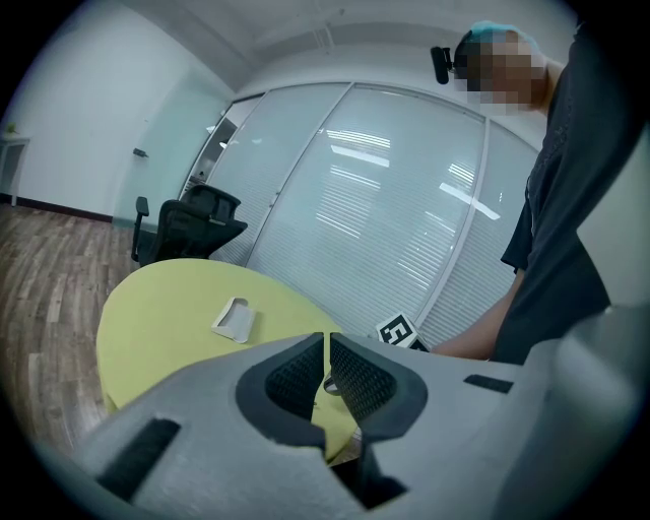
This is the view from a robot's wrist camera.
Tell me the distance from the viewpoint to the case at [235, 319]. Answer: About 38 centimetres
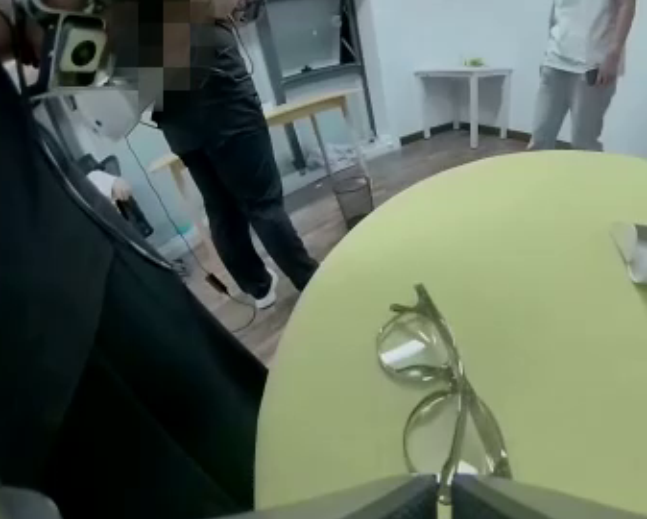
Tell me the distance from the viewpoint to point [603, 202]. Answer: About 24 centimetres
